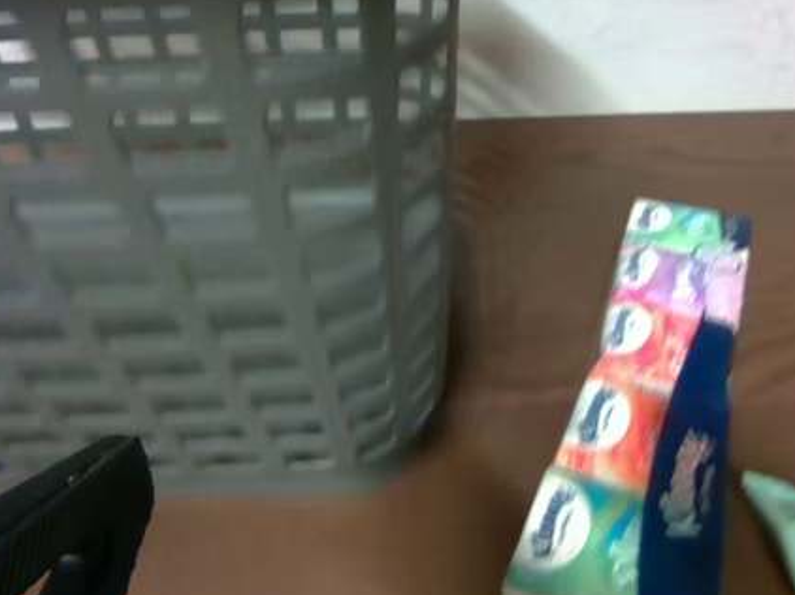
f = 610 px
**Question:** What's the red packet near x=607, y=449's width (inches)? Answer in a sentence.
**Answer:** The width across the red packet near x=607, y=449 works out to 1.4 inches.

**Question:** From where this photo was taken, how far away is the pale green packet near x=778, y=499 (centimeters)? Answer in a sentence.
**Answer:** The camera is separated from the pale green packet near x=778, y=499 by 26.5 centimeters.

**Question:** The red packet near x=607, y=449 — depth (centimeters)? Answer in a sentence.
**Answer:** Looking through the camera, the red packet near x=607, y=449 is about 25.1 centimeters away.

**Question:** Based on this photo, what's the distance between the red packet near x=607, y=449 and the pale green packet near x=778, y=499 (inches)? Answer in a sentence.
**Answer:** From the red packet near x=607, y=449 to the pale green packet near x=778, y=499 it is 3.3 inches.

